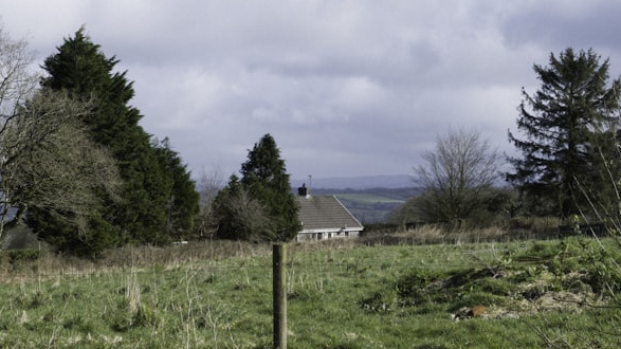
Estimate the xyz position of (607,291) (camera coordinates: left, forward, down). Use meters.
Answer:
(-4.43, 10.58, 1.75)

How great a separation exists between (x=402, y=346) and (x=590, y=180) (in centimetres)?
3307

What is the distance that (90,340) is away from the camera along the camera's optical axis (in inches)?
351

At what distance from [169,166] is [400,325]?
3151 cm

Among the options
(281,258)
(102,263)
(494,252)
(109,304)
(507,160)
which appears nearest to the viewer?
(281,258)

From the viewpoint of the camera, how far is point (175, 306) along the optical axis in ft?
37.4

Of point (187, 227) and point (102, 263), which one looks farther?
point (187, 227)

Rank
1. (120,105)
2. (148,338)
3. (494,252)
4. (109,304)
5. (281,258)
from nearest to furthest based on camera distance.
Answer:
(281,258)
(148,338)
(109,304)
(494,252)
(120,105)

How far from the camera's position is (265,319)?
10.7 meters

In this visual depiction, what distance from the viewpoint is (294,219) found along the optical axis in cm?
4797

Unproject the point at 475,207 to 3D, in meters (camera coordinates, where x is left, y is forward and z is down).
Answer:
(-10.56, 44.70, 2.15)

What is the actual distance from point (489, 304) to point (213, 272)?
824 centimetres

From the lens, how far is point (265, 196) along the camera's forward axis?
44.7 meters

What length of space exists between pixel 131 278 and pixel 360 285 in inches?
211

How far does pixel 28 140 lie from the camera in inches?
1059

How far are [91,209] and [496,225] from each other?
781 inches

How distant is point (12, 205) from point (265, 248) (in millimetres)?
11093

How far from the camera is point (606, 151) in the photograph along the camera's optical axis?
1434 inches

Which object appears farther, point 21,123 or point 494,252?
point 21,123

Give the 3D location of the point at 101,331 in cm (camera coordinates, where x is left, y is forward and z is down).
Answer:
(313, 977, 235)

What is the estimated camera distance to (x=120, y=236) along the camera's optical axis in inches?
1264

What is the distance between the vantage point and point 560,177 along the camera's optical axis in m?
40.4

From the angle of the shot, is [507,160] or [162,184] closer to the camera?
[162,184]
